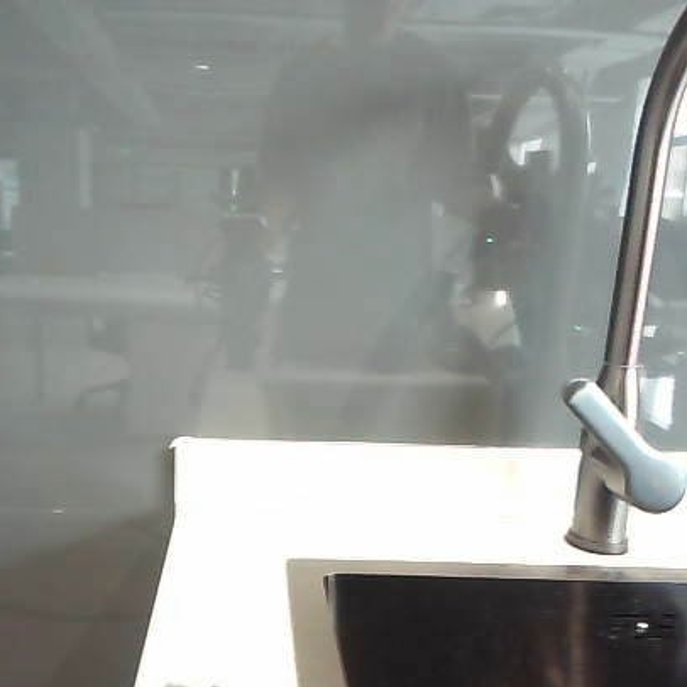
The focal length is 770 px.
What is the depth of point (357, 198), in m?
0.606
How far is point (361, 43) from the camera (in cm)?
57.8
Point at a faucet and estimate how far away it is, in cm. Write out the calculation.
Location: (621, 472)
Opposite edges: (612, 554), (668, 38)
Size in pixels = √((668 - 612)² + (554 - 38)²) = 519 px
Physical size ≈ 35.6 cm
Depth = focal length · physical size / size in pixels = 770 · 35.6 / 519 = 52.8 cm
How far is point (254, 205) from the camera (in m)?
0.600
